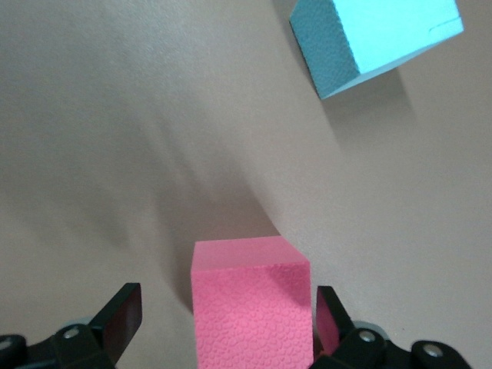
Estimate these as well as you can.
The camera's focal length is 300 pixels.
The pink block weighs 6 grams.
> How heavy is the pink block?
The pink block weighs 6 grams.
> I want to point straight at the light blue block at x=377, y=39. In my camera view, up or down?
Up.
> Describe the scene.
Two foam-like blocks rest on a plain, pale surface, one pink and one light blue. The pink one is near the black gripper jaws, while the blue one is farther off and partly cut off by the edge of the view. Soft shadows fall across the surface.
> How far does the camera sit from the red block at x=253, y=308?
Approx. 14.7cm.
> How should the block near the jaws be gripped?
Centre the jaws on its opposite sides and close them gently, as it looks like soft foam.
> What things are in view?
A pink block, a light blue block, and the gripper's two black jaws on a pale surface.
